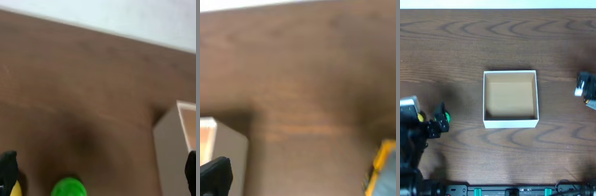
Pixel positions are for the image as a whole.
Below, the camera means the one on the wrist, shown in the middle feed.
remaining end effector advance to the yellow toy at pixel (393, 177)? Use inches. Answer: 4.3in
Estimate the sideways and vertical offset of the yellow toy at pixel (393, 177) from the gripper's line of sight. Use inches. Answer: 3.4in to the right; 4.3in down
